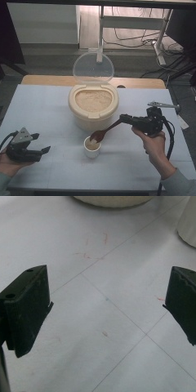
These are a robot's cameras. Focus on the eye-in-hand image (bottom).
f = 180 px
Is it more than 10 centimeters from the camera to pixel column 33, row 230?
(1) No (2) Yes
2
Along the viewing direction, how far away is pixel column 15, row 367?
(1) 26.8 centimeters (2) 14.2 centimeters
2
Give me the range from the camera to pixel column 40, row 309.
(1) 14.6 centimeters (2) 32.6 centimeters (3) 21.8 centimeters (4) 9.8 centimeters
4
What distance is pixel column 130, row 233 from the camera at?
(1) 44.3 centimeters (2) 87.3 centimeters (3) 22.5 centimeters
3
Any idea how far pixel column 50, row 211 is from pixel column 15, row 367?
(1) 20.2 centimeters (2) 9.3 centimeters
1
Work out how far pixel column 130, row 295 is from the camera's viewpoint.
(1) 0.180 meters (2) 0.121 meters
1
